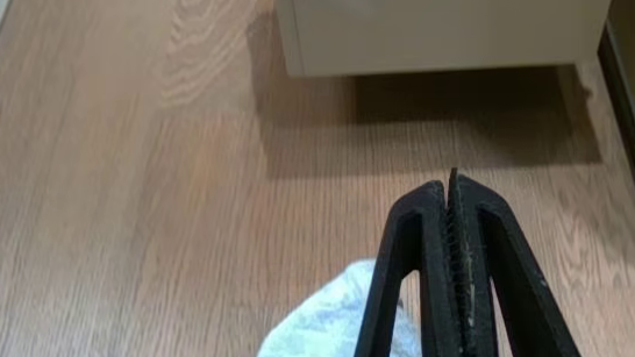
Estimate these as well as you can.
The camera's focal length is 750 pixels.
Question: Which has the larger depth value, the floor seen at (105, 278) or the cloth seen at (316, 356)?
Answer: the floor

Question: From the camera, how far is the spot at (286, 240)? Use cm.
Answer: 90.0 cm

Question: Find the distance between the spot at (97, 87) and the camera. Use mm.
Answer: 1092 mm

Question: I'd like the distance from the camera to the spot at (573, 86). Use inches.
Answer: 40.1 in

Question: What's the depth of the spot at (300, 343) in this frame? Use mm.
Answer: 770 mm

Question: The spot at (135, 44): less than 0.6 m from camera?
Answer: no

